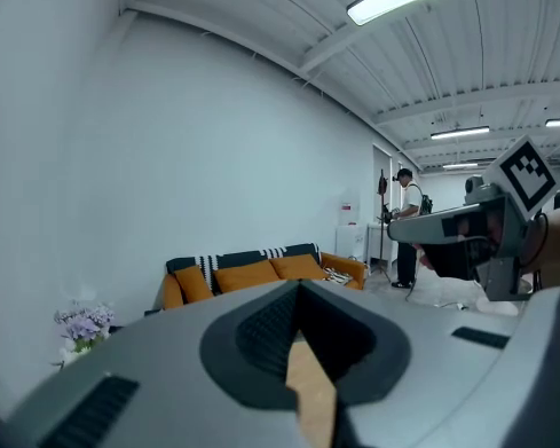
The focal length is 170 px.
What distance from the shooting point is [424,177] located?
4616mm

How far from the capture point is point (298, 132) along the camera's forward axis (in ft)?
6.00

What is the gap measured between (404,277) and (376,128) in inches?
107.63

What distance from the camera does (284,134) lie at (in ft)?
5.66

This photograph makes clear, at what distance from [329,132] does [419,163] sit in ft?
14.75

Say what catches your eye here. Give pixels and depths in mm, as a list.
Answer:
- sofa (255,273): 1425 mm

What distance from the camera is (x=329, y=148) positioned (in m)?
2.15

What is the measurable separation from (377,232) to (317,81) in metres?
2.61

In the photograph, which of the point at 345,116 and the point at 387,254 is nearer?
the point at 345,116

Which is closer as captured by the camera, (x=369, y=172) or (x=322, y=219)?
(x=322, y=219)

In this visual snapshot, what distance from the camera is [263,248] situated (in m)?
1.72

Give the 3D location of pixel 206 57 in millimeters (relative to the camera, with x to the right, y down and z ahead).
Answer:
(-718, -1479, 1105)

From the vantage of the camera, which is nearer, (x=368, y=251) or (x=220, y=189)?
(x=220, y=189)

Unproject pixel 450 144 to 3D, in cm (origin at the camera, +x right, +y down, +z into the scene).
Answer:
(450.2, -196.5, 300.9)

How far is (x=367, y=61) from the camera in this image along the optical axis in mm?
1378

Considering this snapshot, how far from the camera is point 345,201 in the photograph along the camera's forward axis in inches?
88.89

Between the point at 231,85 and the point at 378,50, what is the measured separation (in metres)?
1.70

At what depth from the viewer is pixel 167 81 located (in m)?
0.99
